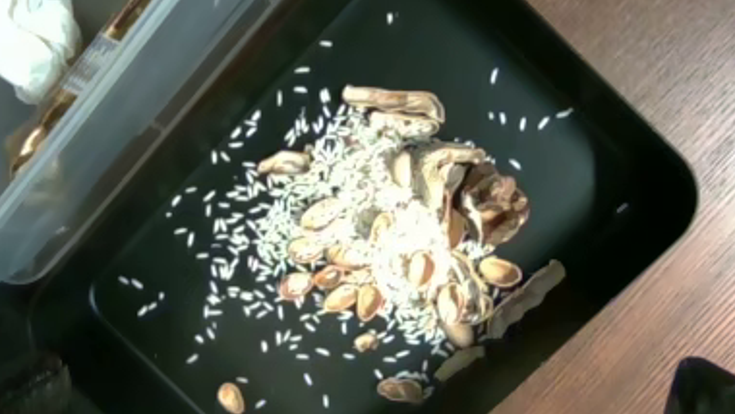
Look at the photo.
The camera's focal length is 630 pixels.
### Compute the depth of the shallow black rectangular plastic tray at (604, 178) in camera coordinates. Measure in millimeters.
302 millimetres

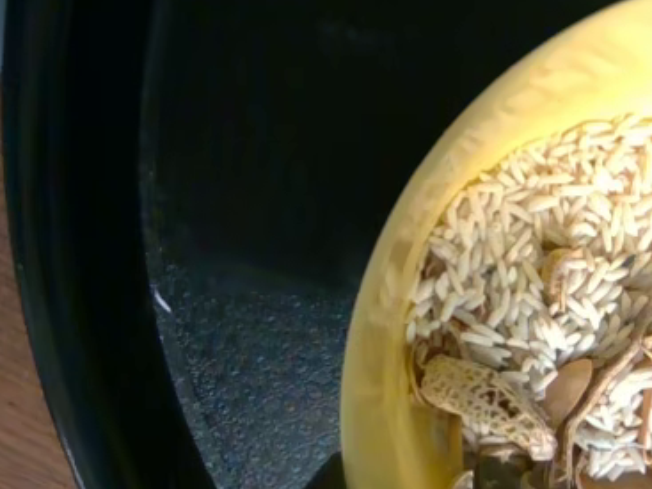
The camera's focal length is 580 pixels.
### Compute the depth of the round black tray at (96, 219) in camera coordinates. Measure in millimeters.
123 millimetres

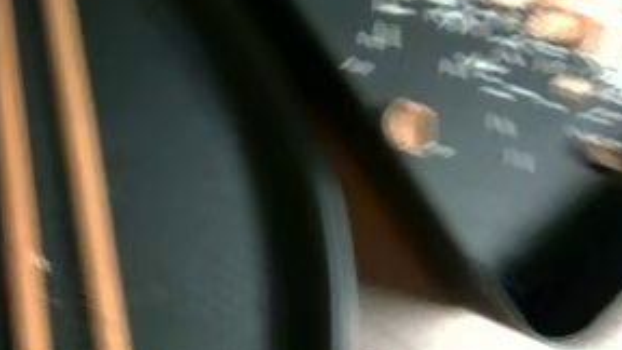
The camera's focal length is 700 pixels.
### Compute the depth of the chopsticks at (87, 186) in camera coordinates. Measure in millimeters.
216 millimetres

